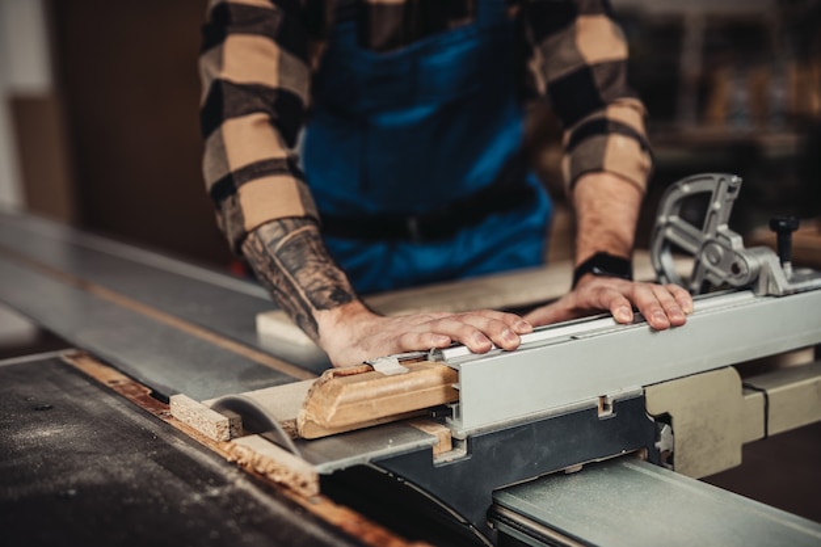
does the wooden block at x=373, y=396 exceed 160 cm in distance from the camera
No
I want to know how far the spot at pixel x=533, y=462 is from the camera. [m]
The depth is 1.136 m.
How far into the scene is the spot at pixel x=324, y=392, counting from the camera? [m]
Around 1.097 m.
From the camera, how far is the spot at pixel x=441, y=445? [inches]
43.5 in from the camera.
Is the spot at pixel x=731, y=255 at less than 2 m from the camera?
Yes
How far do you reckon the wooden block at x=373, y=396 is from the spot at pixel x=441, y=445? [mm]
Looks like 71 mm.
